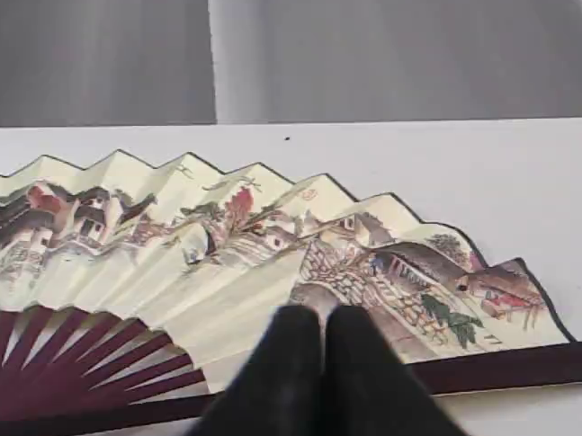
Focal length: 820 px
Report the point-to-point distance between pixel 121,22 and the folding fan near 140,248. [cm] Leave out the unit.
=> 99.4
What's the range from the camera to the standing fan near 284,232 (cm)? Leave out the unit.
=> no standing fan in view
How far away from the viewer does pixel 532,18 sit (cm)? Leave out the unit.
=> 138.8
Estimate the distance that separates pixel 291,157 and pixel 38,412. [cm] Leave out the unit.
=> 30.7
